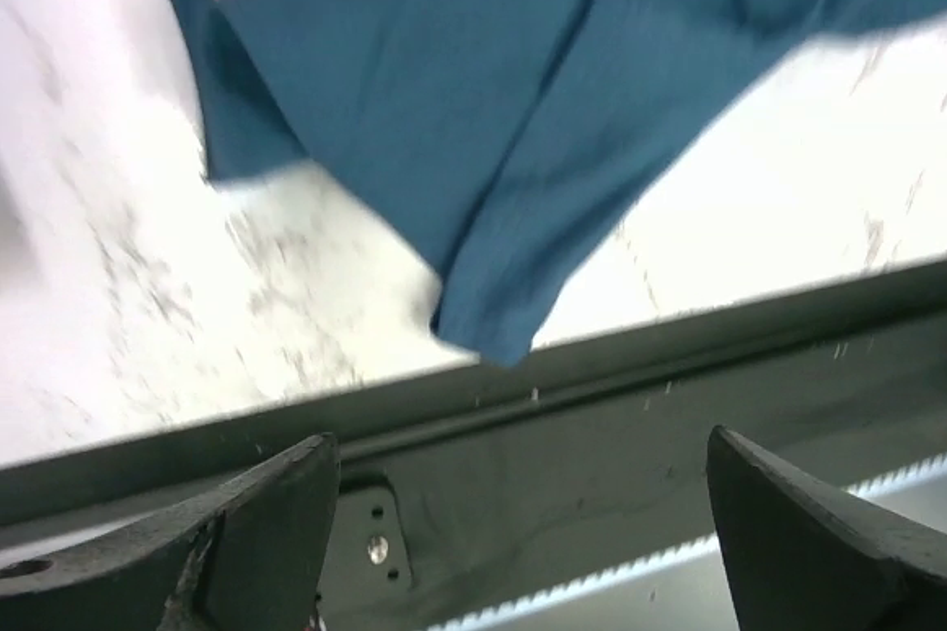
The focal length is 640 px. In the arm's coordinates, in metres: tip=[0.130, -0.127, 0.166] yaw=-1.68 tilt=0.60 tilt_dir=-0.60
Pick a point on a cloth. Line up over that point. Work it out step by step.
Cloth: at (497, 113)
Spot straight below the gripper: (413, 293)
Gap right in the image ≈ 0.033 m
Gap up in the image ≈ 0.077 m
Image right, in the arm's axes = (cos(yaw), sin(yaw)) = (cos(-1.68), sin(-1.68)) = (-0.109, -0.994)
Image up, in the arm's axes = (-sin(yaw), cos(yaw)) = (0.994, -0.109)
Move = gap right * image right + gap up * image up = 0.033 * (-0.109, -0.994) + 0.077 * (0.994, -0.109) = (0.073, -0.041) m
New position = tip + move = (0.130, -0.127) + (0.073, -0.041) = (0.203, -0.168) m
Length of the move = sqrt(0.073^2 + (-0.041)^2) = 0.084 m
Lined up before moving (within 0.02 m)? 0.084 >= 0.02, so no
